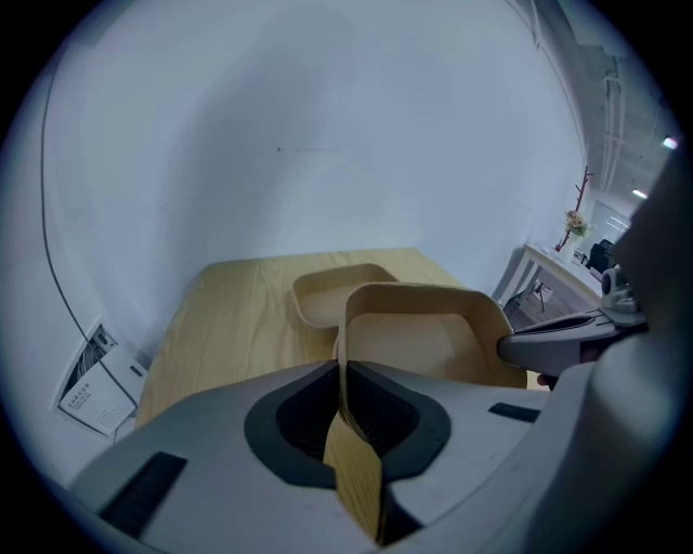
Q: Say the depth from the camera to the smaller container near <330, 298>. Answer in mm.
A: about 272 mm
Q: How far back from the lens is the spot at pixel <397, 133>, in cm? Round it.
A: about 30 cm
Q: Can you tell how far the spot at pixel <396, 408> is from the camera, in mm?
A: about 61 mm
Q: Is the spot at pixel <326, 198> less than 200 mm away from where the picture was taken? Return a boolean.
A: false
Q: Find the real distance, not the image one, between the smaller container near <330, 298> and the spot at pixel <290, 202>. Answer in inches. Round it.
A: about 9 in
